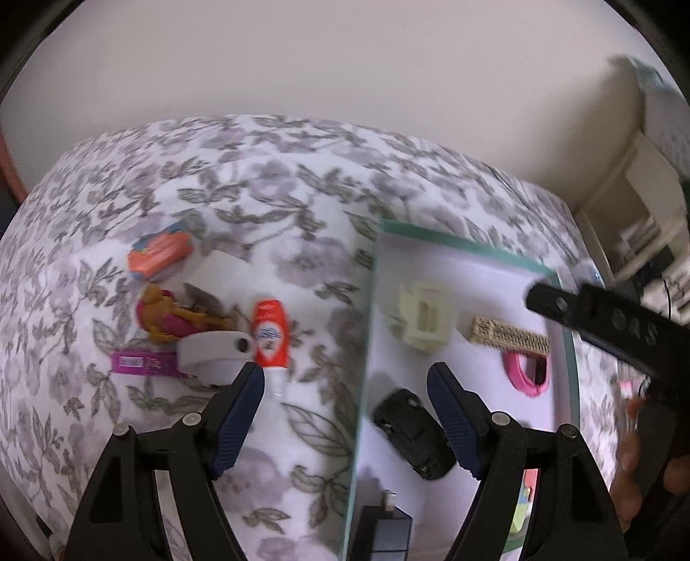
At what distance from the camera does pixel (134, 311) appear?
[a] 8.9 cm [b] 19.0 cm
[b] 19.0 cm
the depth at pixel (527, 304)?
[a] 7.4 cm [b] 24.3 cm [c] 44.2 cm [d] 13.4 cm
[d] 13.4 cm
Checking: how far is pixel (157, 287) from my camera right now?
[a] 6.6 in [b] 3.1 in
[a] 6.6 in
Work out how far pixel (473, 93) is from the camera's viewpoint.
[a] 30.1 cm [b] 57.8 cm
[a] 30.1 cm
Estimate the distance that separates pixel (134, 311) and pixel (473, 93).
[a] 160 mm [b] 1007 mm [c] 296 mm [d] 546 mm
[d] 546 mm
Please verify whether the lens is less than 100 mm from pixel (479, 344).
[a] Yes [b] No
[b] No
